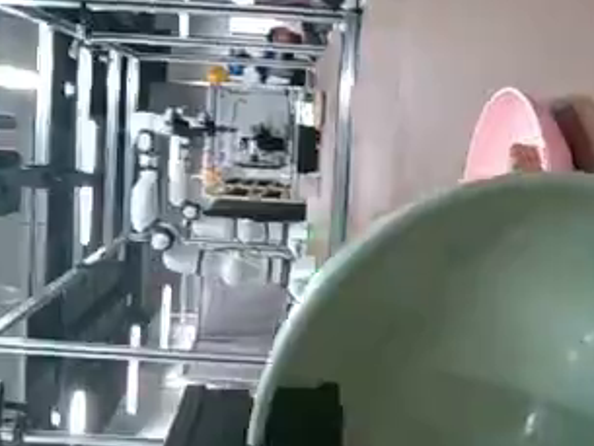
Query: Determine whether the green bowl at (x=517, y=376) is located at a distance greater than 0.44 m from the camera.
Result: No.
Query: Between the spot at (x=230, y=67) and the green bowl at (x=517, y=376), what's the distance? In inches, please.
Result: 177 in
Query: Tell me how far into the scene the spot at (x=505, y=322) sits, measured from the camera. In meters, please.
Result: 0.17 m or so.
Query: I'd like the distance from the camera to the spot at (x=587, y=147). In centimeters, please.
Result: Around 41 cm.
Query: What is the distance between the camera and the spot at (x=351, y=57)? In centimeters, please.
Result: Around 230 cm.
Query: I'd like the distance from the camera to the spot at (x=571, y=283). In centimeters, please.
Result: That's 17 cm.
